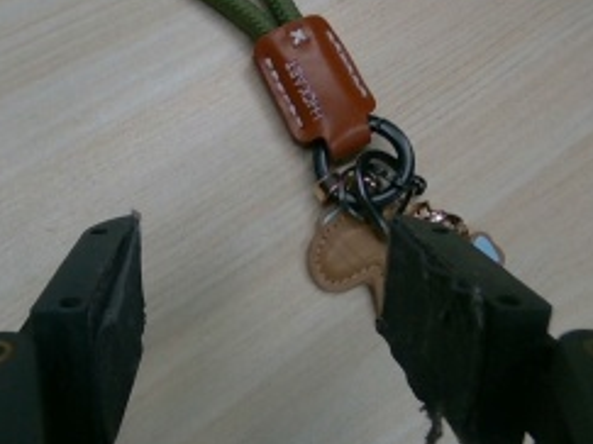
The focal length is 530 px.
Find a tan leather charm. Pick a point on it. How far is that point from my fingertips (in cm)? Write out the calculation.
Where the fingertips would meet: at (267, 252), depth ~ 11.4 cm
Tan leather charm: at (323, 101), depth ~ 15.2 cm
Ahead = object depth - fingertip depth = 15.2 - 11.4 = 3.8 cm
Right of the fingertips ~ 1.9 cm
Down from the fingertips ~ -4.1 cm
Distance = sqrt(ahead**2 + right**2 + down**2) = sqrt(3.8**2 + 1.9**2 + (-4.1)**2) = 5.9 cm
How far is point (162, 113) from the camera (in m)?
0.154
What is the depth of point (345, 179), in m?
0.154
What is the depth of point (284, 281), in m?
0.150
